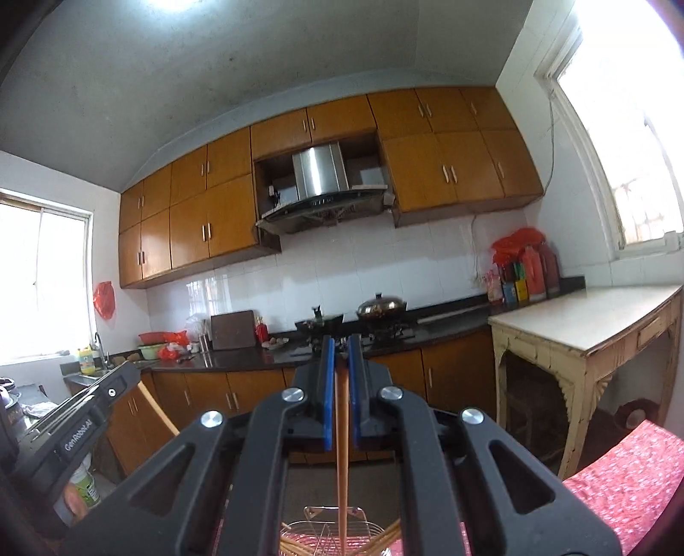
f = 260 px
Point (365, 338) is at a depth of 1.50 m.
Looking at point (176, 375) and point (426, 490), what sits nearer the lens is point (426, 490).
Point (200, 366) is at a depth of 1.47 m.
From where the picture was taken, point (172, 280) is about 2.04 m away.
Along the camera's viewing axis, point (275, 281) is 1.94 m out.
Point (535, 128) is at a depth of 1.18 m.
